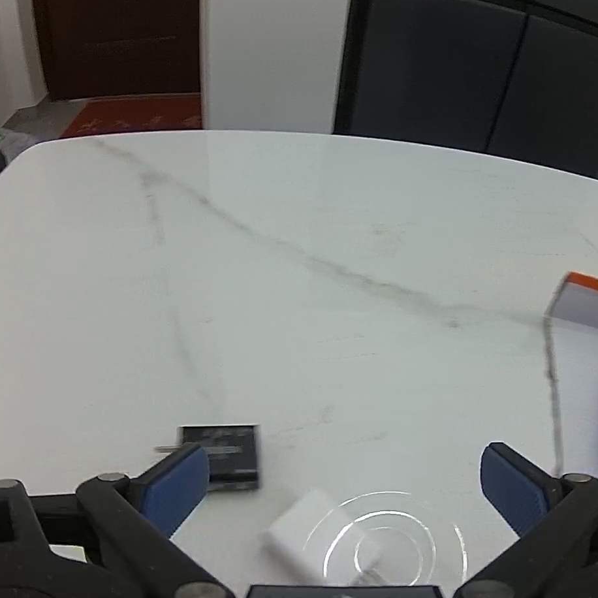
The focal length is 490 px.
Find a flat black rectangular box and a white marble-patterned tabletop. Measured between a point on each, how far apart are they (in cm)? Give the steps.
Flat black rectangular box: pixel (232, 455), depth ≈ 25.4 cm
White marble-patterned tabletop: pixel (219, 258), depth ≈ 37.2 cm
Offset across the image ≈ 13.2 cm
Depth offset = 37.2 - 25.4 = 11.8 cm
Straight-line distance = √(offset across the image² + depth offset²) = √(13.2² + 11.8²) = 17.7 cm
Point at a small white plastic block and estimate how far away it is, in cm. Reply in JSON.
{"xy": [300, 530], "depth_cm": 23.9}
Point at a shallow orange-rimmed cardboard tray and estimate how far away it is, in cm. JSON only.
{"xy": [597, 291], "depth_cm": 34.7}
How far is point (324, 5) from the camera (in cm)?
95.7
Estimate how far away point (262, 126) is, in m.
1.222
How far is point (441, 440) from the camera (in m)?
0.299
